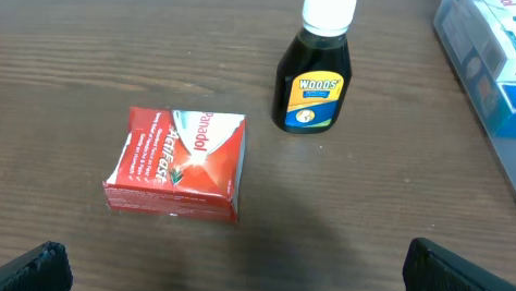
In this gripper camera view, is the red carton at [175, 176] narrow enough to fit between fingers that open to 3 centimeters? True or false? False
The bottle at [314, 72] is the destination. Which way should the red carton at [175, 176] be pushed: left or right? Right
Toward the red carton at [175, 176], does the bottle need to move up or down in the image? Down
